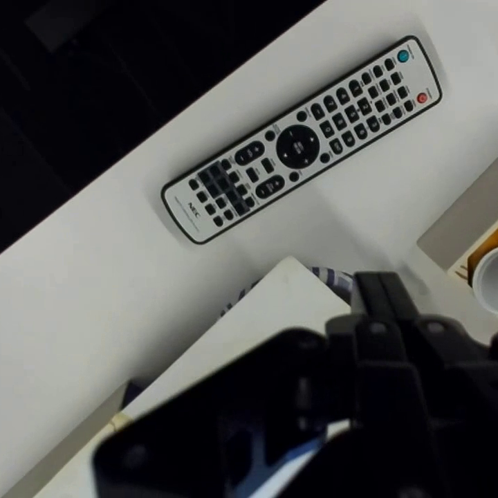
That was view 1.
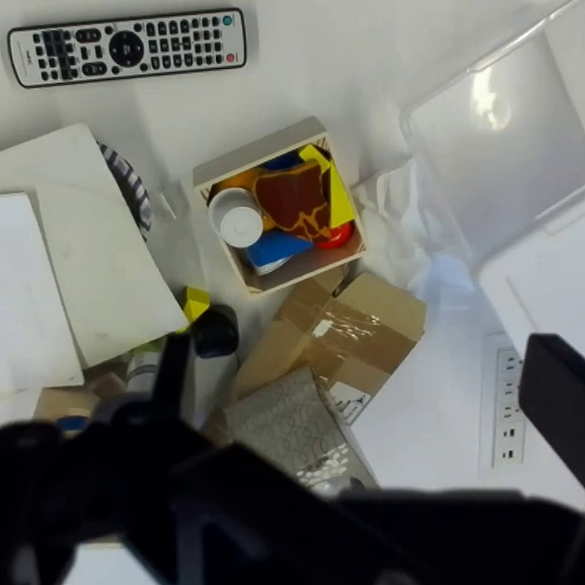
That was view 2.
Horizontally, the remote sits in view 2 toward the left.
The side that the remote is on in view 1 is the right.
